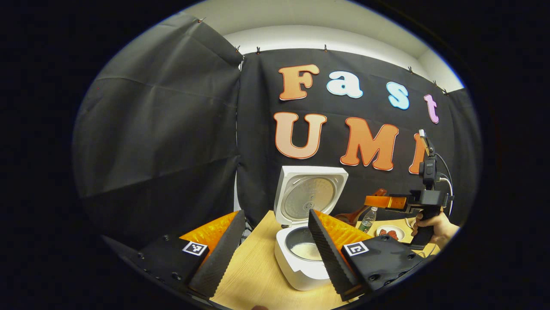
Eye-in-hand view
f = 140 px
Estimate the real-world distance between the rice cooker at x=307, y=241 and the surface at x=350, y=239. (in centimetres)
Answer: 52.0 cm
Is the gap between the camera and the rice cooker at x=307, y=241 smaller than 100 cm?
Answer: yep
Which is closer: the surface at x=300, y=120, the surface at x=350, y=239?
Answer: the surface at x=350, y=239
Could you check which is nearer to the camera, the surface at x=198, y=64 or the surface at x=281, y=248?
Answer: the surface at x=281, y=248
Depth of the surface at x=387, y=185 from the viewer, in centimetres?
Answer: 62.5 cm
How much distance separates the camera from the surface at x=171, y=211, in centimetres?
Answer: 43.4 cm
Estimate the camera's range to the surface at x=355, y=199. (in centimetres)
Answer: 70.8 cm
